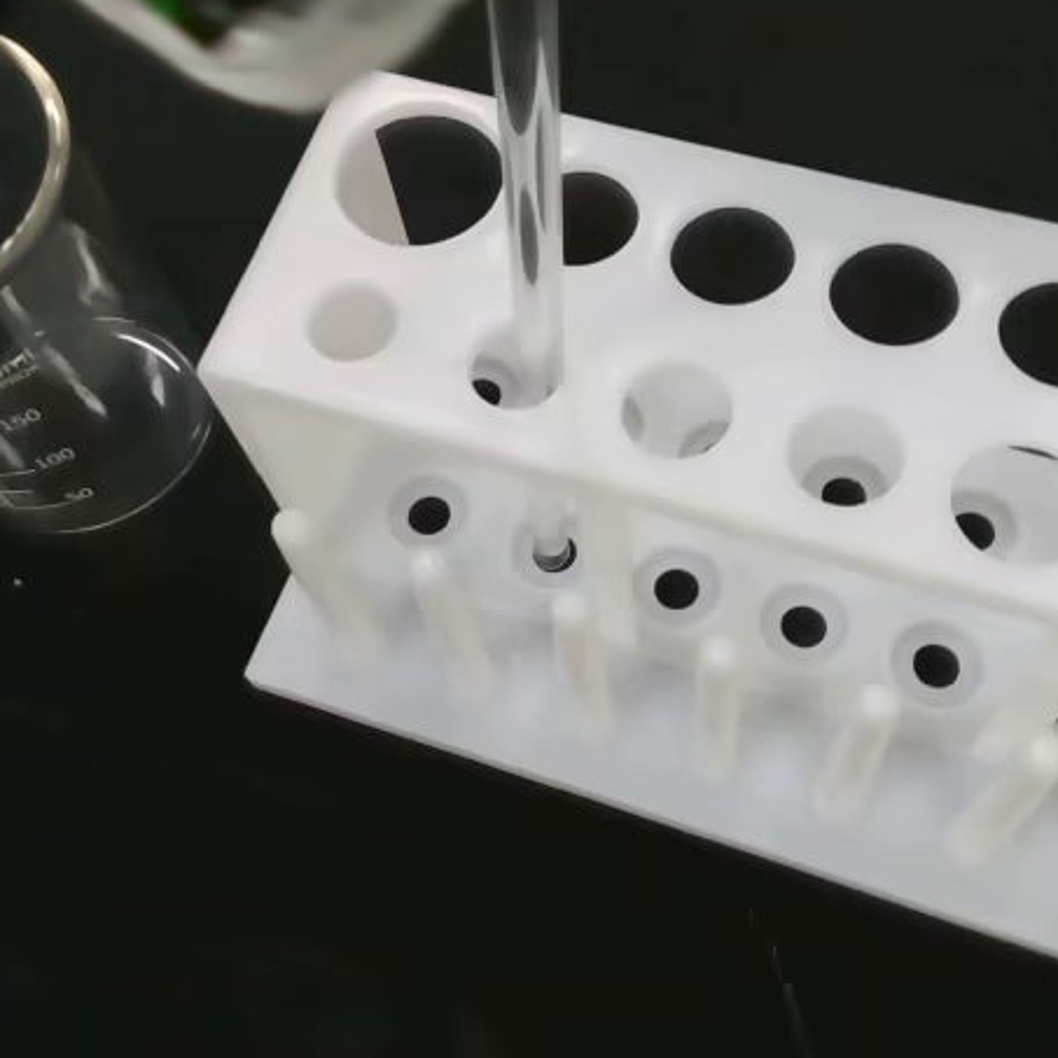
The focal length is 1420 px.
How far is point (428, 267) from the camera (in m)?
0.251
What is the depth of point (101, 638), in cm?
32.1
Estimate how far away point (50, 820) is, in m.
0.304
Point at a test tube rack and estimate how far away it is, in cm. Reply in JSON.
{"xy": [923, 615], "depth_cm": 30.2}
